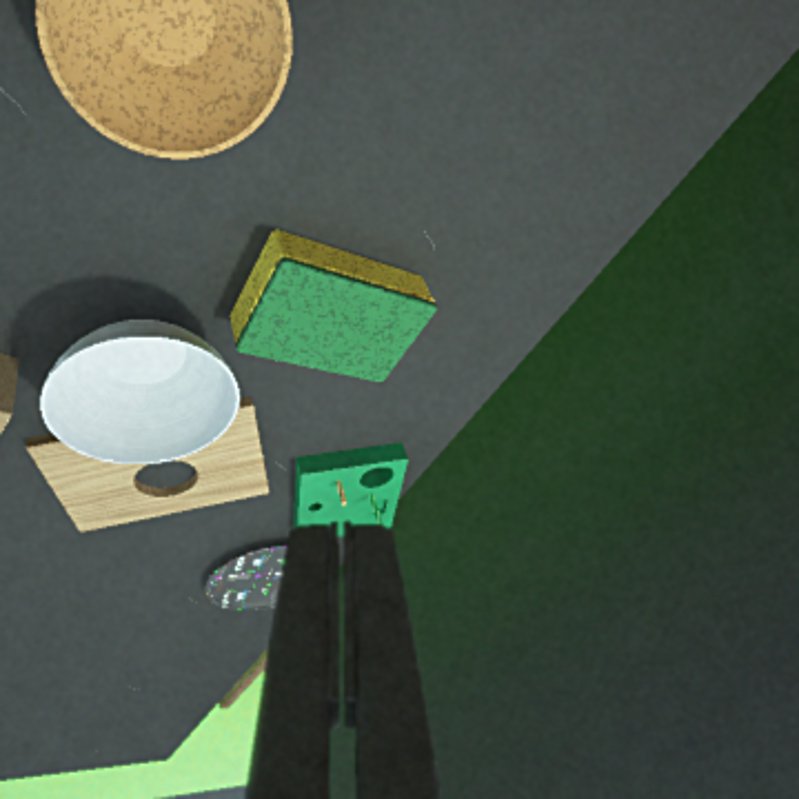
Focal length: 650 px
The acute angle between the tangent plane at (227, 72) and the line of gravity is 48 deg.
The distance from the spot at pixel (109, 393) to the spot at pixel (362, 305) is 18.2 centimetres.
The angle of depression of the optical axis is 38 deg.
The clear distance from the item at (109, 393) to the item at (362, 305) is 1.0 centimetres.
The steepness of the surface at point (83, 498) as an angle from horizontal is 0 deg.
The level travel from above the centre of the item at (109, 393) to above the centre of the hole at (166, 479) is 13.6 centimetres.
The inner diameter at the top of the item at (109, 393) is 11.3 centimetres.
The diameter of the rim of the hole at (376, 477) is 3.2 centimetres.
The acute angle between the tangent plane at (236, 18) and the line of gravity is 49 deg.
